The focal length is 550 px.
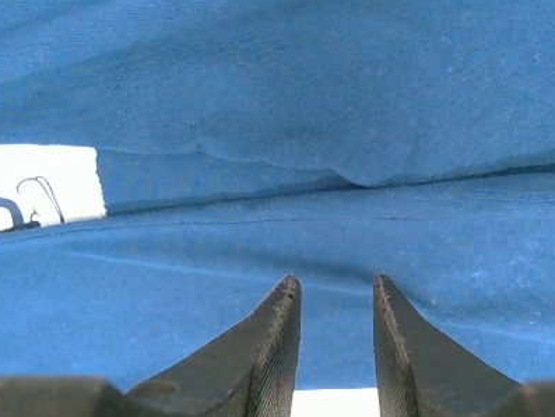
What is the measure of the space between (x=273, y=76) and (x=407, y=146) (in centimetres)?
5.8

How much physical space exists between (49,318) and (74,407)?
0.844ft

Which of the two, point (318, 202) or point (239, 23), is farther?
point (318, 202)

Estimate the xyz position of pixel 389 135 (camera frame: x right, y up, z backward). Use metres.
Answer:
(0.044, 0.028, -0.210)

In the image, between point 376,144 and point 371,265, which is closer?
point 376,144

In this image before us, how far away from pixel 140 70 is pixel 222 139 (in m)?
0.04

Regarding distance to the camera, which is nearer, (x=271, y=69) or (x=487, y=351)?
(x=271, y=69)

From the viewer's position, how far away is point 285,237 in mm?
236

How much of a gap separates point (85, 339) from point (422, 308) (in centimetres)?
16.1

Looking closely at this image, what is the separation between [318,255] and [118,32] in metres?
0.12

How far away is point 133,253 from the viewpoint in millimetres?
251

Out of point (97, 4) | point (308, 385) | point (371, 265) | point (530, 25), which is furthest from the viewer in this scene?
point (308, 385)

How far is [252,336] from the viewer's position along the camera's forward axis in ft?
0.33

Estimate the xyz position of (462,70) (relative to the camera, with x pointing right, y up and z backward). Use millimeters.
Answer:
(68, 51, -195)

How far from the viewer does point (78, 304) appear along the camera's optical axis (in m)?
0.27

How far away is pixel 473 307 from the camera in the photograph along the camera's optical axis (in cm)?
23.6

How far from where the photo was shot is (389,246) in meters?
0.23

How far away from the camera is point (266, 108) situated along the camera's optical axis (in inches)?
8.43

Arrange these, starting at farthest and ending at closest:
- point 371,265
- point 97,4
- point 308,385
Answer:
1. point 308,385
2. point 371,265
3. point 97,4

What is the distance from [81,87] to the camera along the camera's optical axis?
222 mm

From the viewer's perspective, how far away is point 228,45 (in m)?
0.21

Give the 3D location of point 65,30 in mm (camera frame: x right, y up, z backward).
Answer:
(-77, 66, -212)

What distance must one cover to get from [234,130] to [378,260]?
81 millimetres
